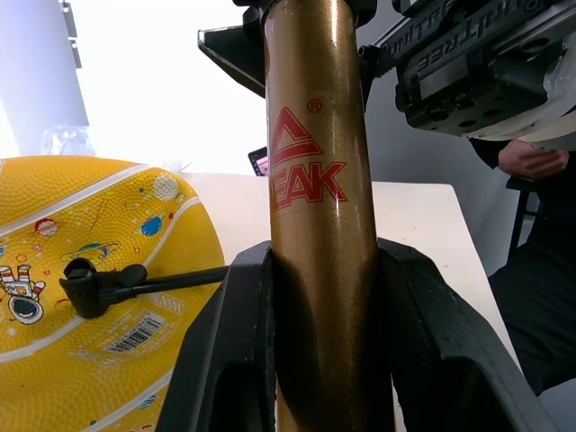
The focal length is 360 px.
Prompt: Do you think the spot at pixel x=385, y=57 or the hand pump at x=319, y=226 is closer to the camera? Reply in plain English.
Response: Of the spot at pixel x=385, y=57 and the hand pump at x=319, y=226, nearest the camera position is the hand pump at x=319, y=226.

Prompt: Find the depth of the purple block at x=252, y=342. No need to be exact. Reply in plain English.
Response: No purple block in view, so I can't say.

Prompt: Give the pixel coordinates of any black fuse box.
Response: I can't spot any black fuse box.

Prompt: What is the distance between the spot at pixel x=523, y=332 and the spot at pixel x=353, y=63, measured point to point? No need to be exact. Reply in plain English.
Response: From the spot at pixel x=523, y=332 to the spot at pixel x=353, y=63 it is 0.67 meters.

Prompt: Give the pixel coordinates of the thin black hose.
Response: x=179, y=282

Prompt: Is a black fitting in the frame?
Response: yes

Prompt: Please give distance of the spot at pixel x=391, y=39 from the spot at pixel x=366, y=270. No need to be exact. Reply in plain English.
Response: The Euclidean distance from the spot at pixel x=391, y=39 to the spot at pixel x=366, y=270 measures 0.10 meters.

